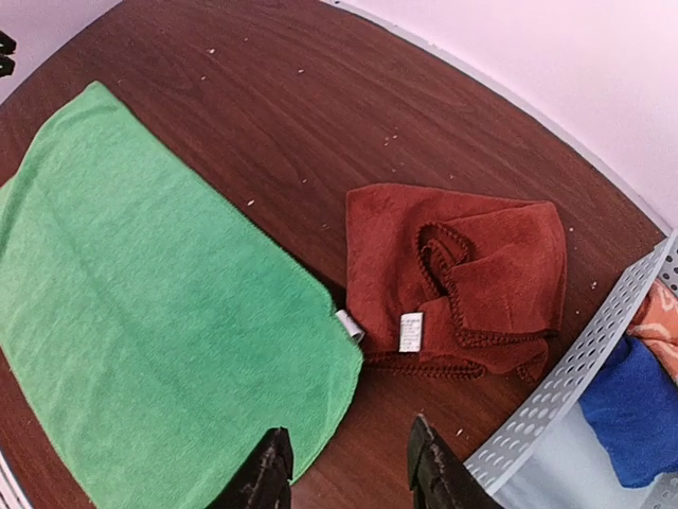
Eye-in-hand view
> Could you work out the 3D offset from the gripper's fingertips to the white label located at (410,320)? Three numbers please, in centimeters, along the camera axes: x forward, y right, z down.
(13.0, 4.0, -1.1)
